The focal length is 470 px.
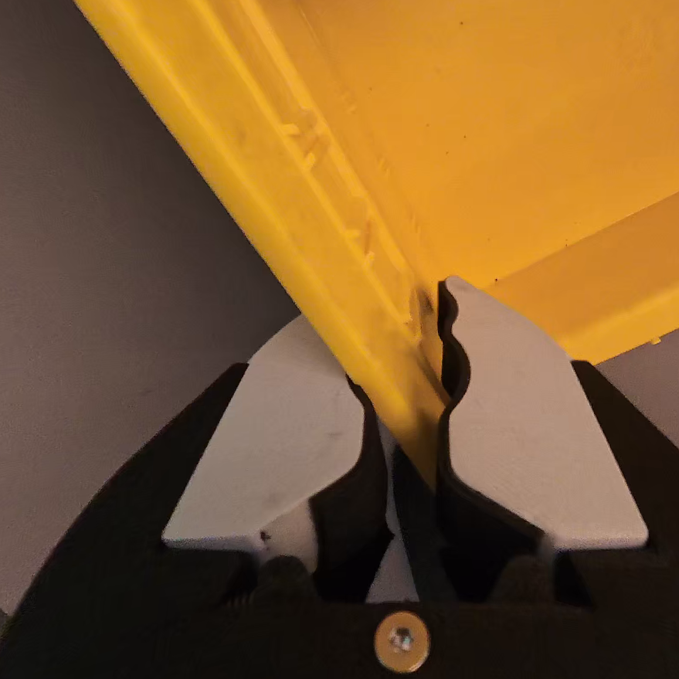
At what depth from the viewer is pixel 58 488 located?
260mm

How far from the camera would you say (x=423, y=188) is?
165mm

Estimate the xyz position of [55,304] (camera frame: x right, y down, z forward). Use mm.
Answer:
(-106, -16, 205)

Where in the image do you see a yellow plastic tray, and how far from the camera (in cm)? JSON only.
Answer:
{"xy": [615, 54], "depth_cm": 13.6}

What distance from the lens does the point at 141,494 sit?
3.04 inches

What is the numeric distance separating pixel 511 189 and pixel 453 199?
0.071ft

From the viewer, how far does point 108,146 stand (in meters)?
0.17

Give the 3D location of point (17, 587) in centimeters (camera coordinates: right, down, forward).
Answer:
(-16.9, 13.3, 30.3)

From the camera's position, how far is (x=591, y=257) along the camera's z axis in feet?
0.53

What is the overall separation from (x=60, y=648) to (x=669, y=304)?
0.16 meters

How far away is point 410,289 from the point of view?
0.417 feet

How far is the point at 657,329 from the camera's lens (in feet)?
0.46

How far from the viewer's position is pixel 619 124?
0.15 metres

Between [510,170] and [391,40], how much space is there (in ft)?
0.19
